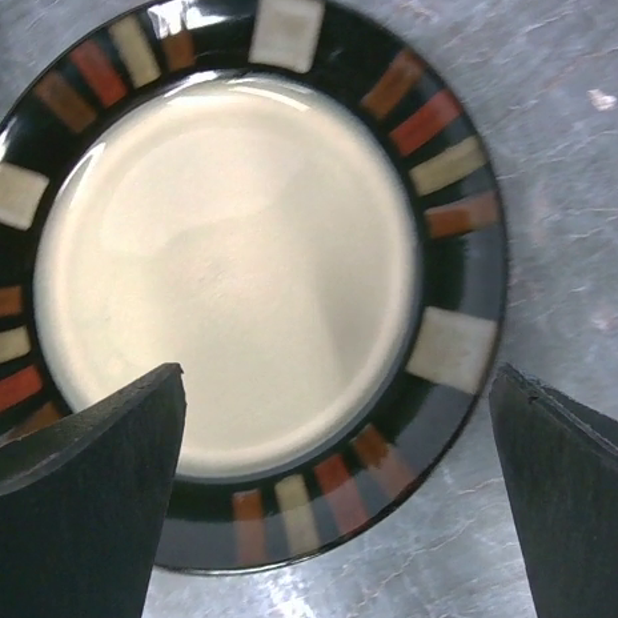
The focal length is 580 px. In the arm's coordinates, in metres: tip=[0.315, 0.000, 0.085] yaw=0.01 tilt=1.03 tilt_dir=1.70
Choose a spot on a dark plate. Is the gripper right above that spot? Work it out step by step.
Dark plate: at (265, 520)
Going straight down, the gripper lands at: (374, 377)
Error right in the image ≈ -0.040 m
Error up in the image ≈ -0.051 m
Image right, in the arm's axes = (cos(yaw), sin(yaw)) = (cos(0.01), sin(0.01)) = (1.000, 0.010)
Image up, in the arm's axes = (-sin(yaw), cos(yaw)) = (-0.010, 1.000)
Move = error right × image right + error up × image up = -0.040 × (1.000, 0.010) + (-0.051) × (-0.010, 1.000) = (-0.039, -0.051) m
Goal = tip + move = (0.315, 0.000) + (-0.039, -0.051) = (0.276, -0.051) m
Length of the move = √((-0.039)² + (-0.051)²) = 0.064 m
Lined up (within 0.02 m)? 0.064 ≥ 0.02, so no
